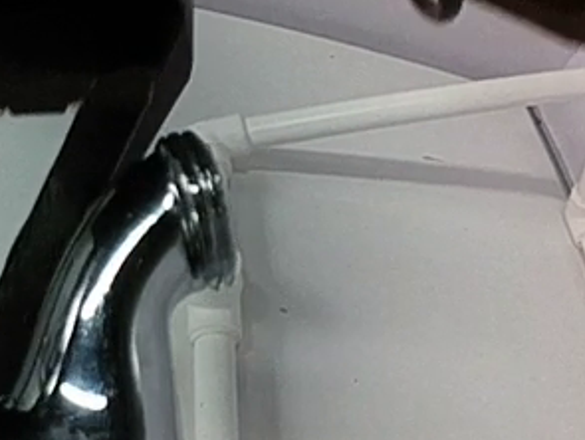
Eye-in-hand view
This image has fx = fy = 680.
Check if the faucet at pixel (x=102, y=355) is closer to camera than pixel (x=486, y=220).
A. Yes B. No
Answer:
A.
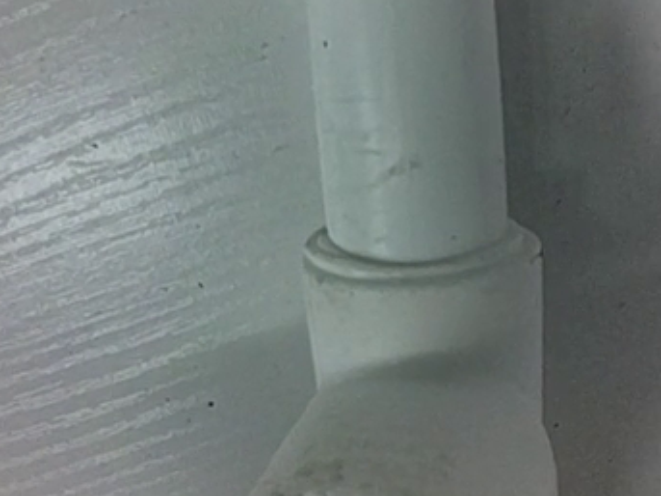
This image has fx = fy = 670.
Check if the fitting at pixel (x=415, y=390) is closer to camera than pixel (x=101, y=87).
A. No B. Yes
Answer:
B.
